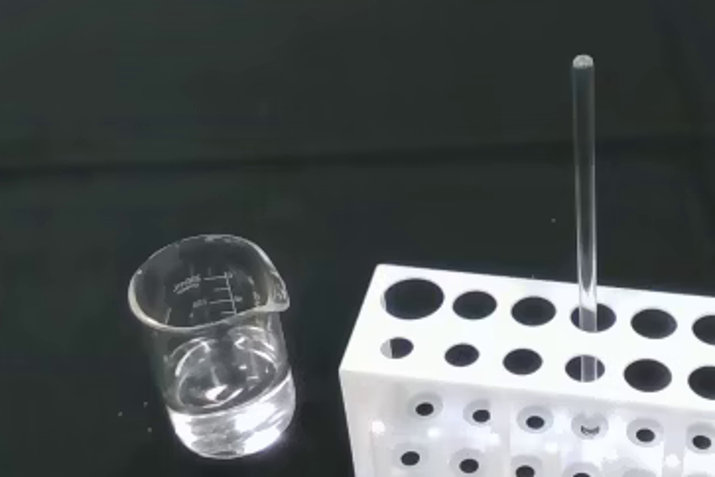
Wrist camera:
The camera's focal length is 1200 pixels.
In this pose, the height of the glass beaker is 99 mm.
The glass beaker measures 61 mm across.
